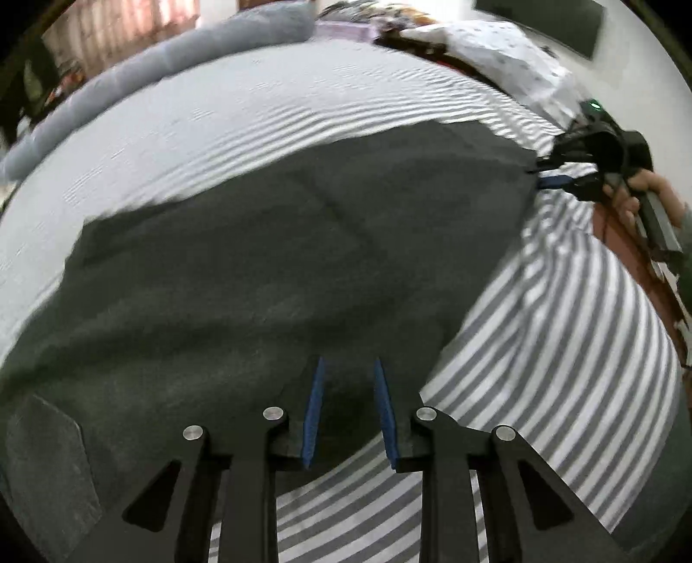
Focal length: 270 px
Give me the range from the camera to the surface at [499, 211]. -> From the lens, the surface at [499, 211] is about 8.3 inches away.
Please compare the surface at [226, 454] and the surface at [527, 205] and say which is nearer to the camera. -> In the depth comparison of the surface at [226, 454] and the surface at [527, 205], the closer one is the surface at [226, 454].
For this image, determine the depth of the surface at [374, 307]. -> The distance between the lens and the surface at [374, 307] is 6.3 inches.
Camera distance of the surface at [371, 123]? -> From the viewpoint of this photo, the surface at [371, 123] is 10.4 inches away.
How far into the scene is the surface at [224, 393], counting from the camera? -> Looking through the camera, the surface at [224, 393] is about 4.9 inches away.
